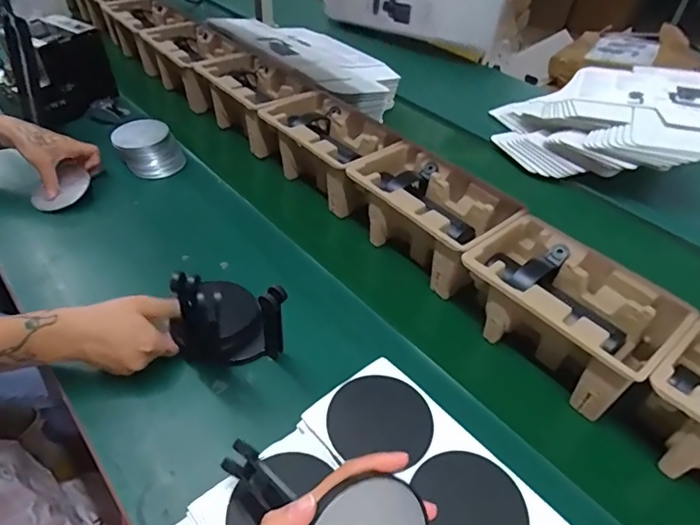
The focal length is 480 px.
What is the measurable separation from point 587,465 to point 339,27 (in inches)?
59.96

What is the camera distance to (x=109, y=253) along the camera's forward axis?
2.317 feet

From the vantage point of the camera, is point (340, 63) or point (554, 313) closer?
point (554, 313)

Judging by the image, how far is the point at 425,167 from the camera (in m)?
0.73

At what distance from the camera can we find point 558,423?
59.4 cm

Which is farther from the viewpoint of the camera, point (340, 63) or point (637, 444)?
point (340, 63)

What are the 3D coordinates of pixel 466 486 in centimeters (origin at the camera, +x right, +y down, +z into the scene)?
(9.7, 18.6, 40.2)

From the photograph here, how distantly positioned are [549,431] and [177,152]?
735 millimetres

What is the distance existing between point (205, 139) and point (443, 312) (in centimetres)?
68.0

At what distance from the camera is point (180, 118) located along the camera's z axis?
43.22 inches

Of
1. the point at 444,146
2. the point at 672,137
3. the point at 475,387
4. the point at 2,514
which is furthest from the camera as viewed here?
the point at 444,146

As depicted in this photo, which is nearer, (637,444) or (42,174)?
(637,444)

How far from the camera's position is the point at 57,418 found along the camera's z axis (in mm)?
1081

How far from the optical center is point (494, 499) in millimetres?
396

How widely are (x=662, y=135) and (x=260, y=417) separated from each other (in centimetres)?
84.9

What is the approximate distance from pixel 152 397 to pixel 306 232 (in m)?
0.38

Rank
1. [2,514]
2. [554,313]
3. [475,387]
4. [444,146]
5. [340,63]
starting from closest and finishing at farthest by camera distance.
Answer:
[554,313] → [475,387] → [2,514] → [340,63] → [444,146]

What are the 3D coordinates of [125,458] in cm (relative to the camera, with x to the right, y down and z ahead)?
(-23.1, 20.2, 49.9)

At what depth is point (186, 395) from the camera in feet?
1.79

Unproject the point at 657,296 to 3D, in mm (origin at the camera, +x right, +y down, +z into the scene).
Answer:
(355, 39, 559)

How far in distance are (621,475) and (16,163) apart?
95.8cm

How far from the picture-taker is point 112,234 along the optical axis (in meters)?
0.73

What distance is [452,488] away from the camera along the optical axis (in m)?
0.40
